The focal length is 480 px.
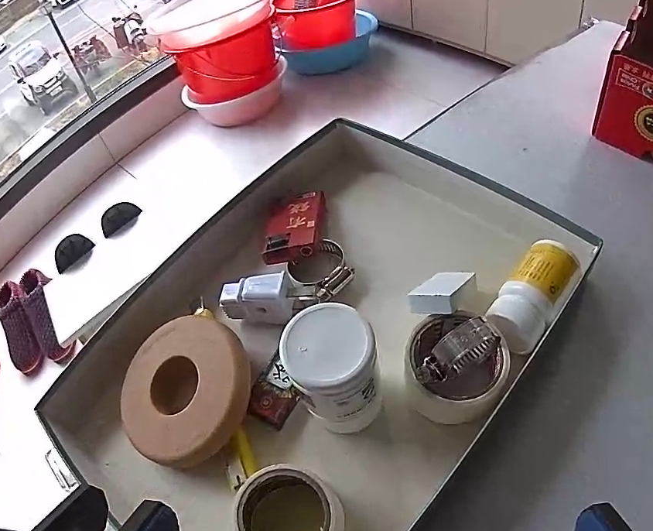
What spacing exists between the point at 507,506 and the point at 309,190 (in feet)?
0.808

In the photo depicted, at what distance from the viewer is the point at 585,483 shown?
0.646 ft

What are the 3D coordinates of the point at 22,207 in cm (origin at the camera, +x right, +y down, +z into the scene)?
(-92.1, -22.6, 124.3)

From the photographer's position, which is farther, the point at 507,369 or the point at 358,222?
the point at 358,222

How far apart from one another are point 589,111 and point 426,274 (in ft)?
0.835

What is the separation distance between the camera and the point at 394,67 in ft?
4.775

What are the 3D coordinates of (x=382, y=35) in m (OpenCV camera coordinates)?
(0.180, -0.855, 1.609)

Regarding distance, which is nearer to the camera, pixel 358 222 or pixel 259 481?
pixel 259 481

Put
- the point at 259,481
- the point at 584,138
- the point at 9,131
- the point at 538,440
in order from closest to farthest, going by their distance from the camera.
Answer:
the point at 259,481 → the point at 538,440 → the point at 584,138 → the point at 9,131

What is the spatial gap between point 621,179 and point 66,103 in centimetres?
150.9

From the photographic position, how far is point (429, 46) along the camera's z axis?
1520 mm

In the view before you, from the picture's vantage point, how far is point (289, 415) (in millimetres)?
239

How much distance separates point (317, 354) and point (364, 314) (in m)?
0.092

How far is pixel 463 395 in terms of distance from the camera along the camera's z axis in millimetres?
207

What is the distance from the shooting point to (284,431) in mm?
238

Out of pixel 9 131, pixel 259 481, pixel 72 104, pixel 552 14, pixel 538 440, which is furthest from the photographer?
pixel 72 104

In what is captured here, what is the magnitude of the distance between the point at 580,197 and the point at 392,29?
1.568m

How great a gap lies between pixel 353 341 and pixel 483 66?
57.96 inches

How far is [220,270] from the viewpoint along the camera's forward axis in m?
0.313

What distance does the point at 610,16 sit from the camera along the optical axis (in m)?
0.926

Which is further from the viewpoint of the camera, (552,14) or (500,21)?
(500,21)

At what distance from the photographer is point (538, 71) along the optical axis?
1.397 feet

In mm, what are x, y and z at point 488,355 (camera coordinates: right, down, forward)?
(77, 41, 214)
